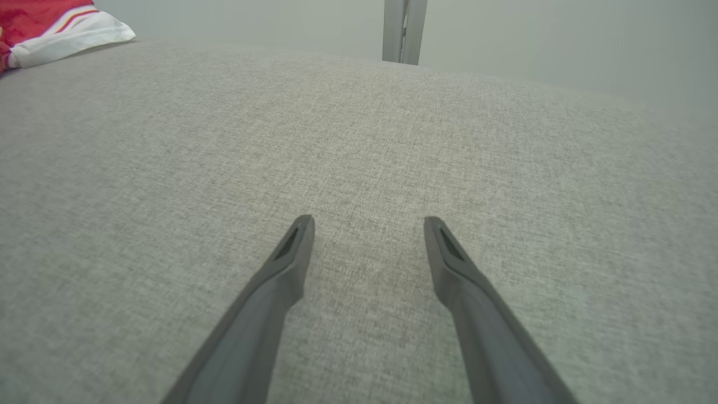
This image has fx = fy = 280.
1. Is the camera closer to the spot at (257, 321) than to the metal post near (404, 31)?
Yep
